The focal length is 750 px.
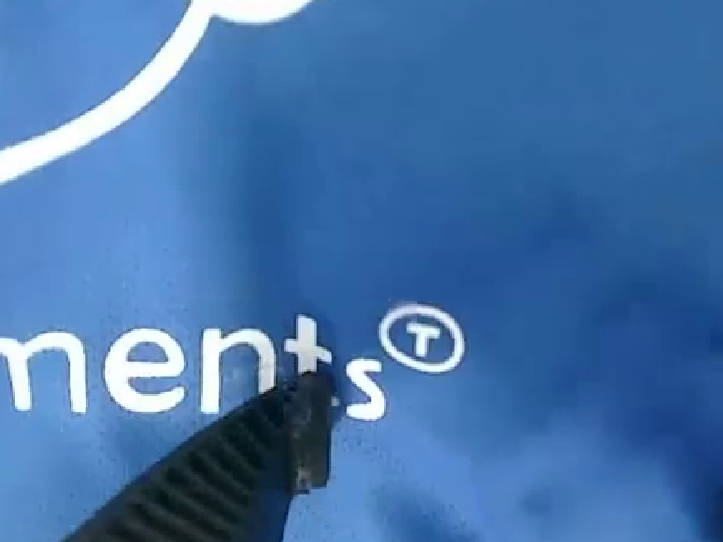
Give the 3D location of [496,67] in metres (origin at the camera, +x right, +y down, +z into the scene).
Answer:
(0.020, -0.031, 0.113)

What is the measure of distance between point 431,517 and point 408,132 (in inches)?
2.95

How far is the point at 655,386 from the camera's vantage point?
0.128 m

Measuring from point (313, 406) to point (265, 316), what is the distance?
0.81 inches

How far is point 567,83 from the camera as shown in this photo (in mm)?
112

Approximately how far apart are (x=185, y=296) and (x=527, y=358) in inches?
2.39

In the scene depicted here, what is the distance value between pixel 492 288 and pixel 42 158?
7.7 centimetres

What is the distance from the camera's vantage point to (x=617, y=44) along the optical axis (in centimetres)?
11.0

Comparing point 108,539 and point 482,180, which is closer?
point 108,539

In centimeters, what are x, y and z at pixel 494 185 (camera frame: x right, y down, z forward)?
(2.1, -1.4, 11.9)

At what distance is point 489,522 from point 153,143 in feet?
0.305

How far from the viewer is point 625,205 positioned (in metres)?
0.118

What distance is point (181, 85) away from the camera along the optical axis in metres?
0.118

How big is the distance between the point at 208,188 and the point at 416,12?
4.3 centimetres

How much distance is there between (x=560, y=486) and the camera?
0.138m

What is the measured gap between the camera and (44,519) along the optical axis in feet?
0.467

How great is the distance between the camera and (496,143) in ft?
0.383

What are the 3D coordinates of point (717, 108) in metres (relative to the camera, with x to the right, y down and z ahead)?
(0.053, -0.024, 0.112)

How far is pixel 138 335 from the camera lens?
13.5 cm

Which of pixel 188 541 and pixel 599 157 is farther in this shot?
pixel 599 157

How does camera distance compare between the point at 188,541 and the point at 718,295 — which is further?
the point at 718,295
